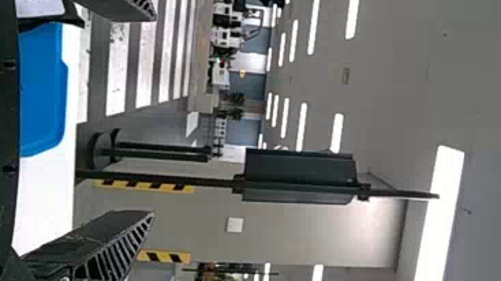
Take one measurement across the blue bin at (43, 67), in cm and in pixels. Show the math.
True size ≈ 17.1 cm
Edge pixels: (43, 25), (44, 150)
Apparent size = √((44 - 43)² + (150 - 25)²) = 125 px
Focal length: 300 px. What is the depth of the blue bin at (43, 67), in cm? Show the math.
Distance from the camera = focal length × true size / apparent size = 300 × 17.1 / 125 = 41.0 cm
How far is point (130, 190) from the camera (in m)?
2.367
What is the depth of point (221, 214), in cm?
246.1
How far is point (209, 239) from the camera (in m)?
2.466
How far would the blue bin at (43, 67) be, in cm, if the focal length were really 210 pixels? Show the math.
Distance from the camera = focal length × true size / apparent size = 210 × 17.1 / 125 = 28.7 cm
